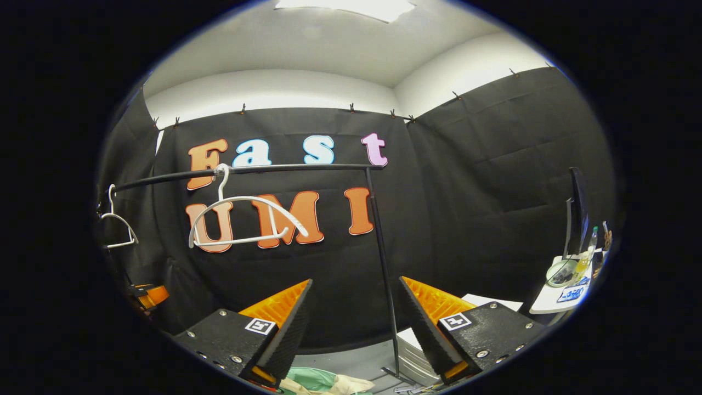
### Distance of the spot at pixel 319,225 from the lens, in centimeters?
Relative to the camera, the spot at pixel 319,225 sits at a depth of 101.8 centimeters.

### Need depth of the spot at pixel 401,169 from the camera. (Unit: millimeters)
Measured from the camera, the spot at pixel 401,169 is 1339 millimeters away.

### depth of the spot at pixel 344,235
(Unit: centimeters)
The z-distance from the camera to the spot at pixel 344,235 is 105.6 centimeters.

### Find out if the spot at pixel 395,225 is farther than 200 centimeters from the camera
No.

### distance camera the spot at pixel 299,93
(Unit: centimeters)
Along the camera's viewing axis, the spot at pixel 299,93 is 158.1 centimeters out.

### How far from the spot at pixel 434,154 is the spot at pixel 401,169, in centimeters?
distance from the spot at pixel 401,169 to the spot at pixel 434,154 is roughly 34.0 centimeters

